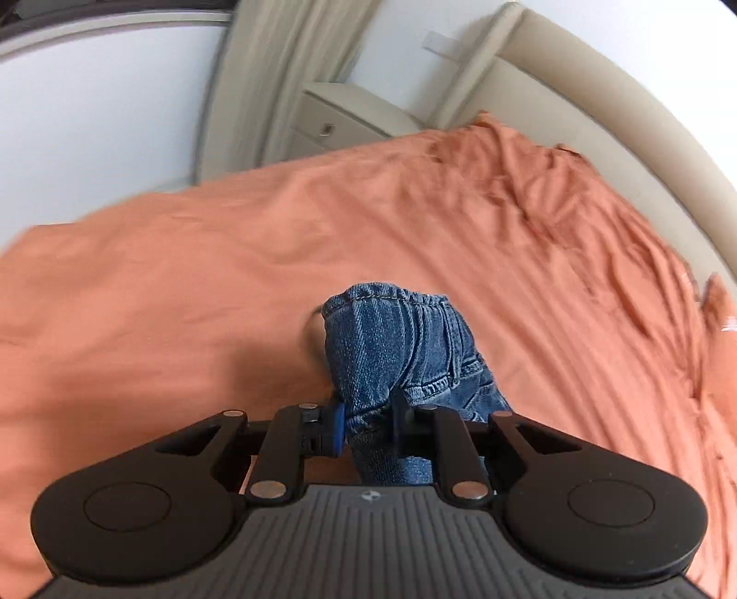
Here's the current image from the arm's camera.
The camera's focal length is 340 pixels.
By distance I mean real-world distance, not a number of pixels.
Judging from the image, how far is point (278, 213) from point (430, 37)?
Close to 120.0 centimetres.
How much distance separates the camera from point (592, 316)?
About 56.2 centimetres from the camera.
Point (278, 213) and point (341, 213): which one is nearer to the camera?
Point (278, 213) is closest.
